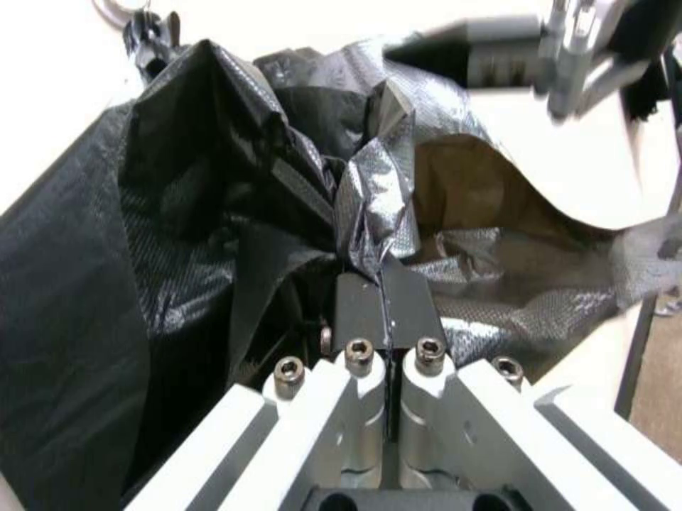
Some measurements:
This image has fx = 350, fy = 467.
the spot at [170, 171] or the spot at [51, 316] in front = the spot at [170, 171]
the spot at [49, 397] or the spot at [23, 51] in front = the spot at [49, 397]
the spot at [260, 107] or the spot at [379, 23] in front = the spot at [260, 107]
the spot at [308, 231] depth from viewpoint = 10.0 centimetres
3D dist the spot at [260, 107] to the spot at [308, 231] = 2.9 centimetres
